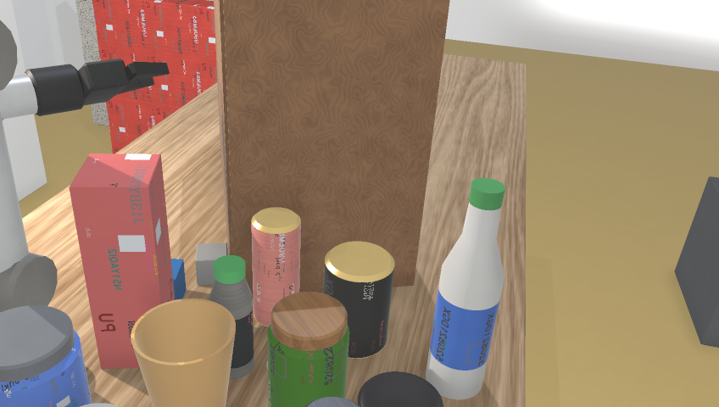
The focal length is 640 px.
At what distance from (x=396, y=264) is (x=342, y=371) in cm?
26.0

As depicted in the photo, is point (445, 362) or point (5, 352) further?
point (445, 362)

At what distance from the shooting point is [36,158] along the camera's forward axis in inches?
94.31

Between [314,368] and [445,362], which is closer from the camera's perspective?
[314,368]

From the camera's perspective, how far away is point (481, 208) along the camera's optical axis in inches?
22.13

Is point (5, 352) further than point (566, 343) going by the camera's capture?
No

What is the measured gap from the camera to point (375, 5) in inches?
25.00

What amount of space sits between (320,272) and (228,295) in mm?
185

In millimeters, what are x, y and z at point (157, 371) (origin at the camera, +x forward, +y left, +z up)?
(535, 170, -141)

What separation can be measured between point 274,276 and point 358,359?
0.129 m

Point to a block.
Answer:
[207, 261]

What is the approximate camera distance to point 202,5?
2.365 metres

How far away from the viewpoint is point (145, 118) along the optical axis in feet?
8.616

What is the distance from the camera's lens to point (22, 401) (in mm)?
465

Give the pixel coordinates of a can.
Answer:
(361, 292)

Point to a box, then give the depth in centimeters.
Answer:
(122, 247), 59.0 centimeters

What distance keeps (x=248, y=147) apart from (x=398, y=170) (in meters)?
0.173

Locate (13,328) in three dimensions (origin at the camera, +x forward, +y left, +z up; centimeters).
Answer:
(48.8, 26.5, -9.6)

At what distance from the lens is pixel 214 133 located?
1210 mm

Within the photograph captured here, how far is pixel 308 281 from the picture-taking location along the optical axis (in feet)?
2.562
